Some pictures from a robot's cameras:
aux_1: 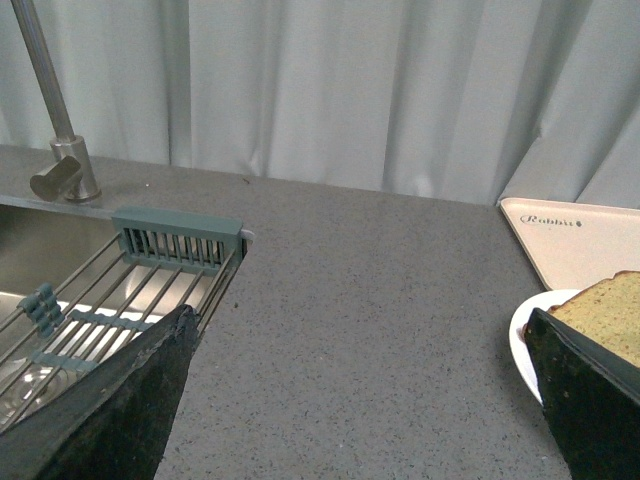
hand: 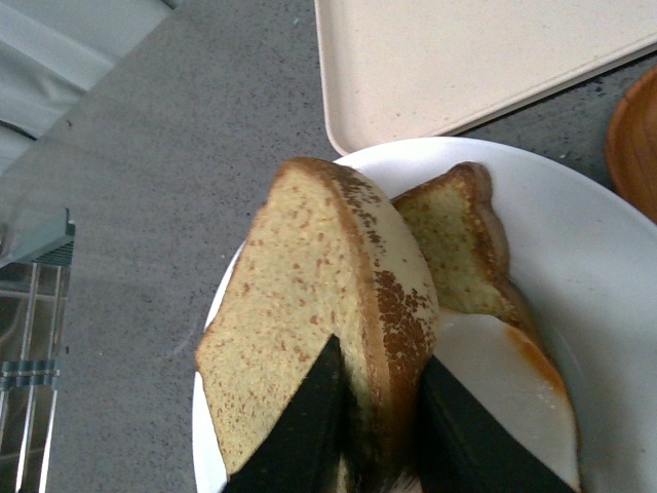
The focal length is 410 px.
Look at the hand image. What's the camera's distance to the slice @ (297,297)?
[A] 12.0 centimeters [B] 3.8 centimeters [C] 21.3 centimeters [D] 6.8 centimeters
[A] 12.0 centimeters
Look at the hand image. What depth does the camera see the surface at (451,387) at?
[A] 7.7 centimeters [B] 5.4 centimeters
[A] 7.7 centimeters
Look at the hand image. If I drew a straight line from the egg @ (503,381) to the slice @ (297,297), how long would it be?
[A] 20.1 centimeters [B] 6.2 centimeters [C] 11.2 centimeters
[B] 6.2 centimeters
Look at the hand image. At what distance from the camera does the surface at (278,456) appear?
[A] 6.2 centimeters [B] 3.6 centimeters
[A] 6.2 centimeters
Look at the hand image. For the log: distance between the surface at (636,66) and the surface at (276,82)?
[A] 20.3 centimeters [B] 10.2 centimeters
[A] 20.3 centimeters
